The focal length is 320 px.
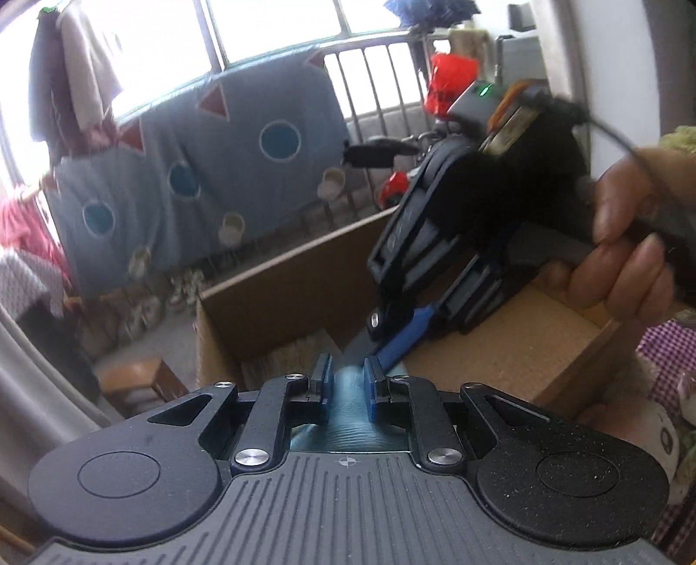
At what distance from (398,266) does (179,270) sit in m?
1.722

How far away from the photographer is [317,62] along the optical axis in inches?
52.01

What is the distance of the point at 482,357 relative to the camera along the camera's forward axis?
286 millimetres

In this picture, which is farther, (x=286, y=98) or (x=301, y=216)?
(x=301, y=216)

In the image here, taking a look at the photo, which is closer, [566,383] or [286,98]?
[566,383]

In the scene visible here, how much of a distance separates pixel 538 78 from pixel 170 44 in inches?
69.50

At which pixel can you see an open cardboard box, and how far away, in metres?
(283, 287), 0.344 metres

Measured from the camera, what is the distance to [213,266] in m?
1.663

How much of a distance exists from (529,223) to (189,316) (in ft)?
5.182

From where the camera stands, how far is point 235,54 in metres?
1.345

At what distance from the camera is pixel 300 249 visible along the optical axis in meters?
0.337

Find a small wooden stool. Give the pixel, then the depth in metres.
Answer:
(131, 378), 0.869 metres

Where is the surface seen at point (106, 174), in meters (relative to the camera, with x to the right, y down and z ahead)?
(-1.210, -0.558, 1.222)

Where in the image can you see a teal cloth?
(348, 400)

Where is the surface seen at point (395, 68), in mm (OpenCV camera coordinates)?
(251, -1185, 1468)

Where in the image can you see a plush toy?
[670, 435]

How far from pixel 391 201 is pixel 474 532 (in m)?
1.106

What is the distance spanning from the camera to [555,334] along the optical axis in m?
0.280

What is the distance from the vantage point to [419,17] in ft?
3.421

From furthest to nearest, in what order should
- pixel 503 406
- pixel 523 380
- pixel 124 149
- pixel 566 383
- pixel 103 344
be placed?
pixel 103 344 > pixel 124 149 > pixel 523 380 > pixel 566 383 > pixel 503 406

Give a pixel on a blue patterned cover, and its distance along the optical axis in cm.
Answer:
(196,183), 141.6 cm

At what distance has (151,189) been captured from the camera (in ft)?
4.420
